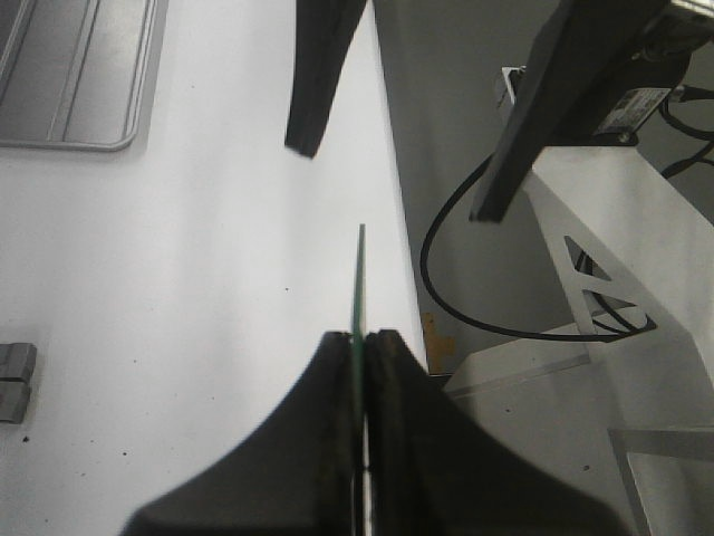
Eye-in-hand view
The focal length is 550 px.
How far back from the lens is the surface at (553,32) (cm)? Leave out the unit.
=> 15.1
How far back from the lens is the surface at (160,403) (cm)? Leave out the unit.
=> 29.2
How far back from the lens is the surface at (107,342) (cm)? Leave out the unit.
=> 30.3
